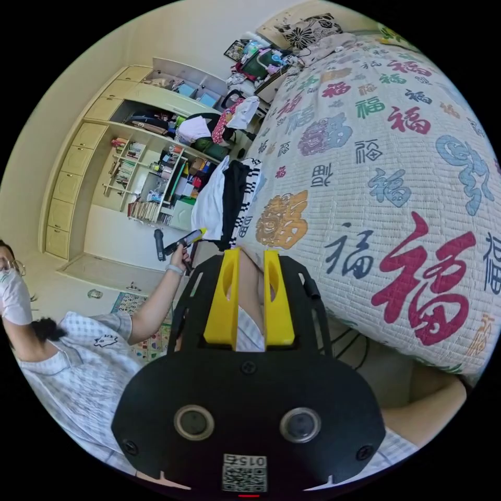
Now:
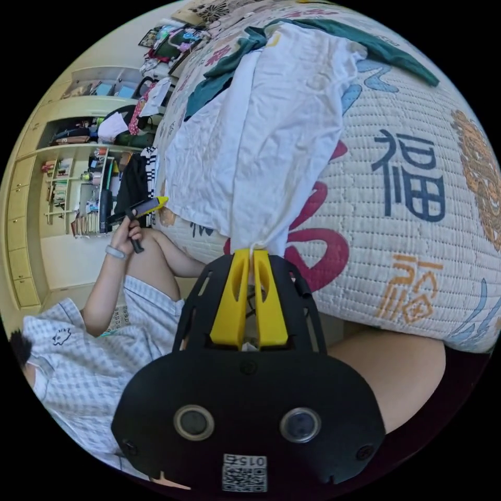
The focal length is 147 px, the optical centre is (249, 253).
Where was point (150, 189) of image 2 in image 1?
[246, 201]
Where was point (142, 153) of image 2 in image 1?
[245, 162]
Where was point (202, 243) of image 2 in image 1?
[342, 285]
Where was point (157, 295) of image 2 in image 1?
[247, 322]
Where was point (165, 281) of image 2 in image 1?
[254, 308]
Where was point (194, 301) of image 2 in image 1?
on the gripper
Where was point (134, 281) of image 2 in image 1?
hidden
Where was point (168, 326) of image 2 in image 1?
hidden
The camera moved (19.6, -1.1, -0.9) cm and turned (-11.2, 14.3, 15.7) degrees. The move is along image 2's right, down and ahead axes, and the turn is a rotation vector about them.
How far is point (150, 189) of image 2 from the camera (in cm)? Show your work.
Match in image 1: (246, 201)
Lens distortion: too large to triangulate
Estimated depth: about 48.9 cm
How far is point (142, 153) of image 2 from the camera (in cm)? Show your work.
Match in image 1: (245, 162)
Lens distortion: too large to triangulate
Estimated depth: about 43.0 cm
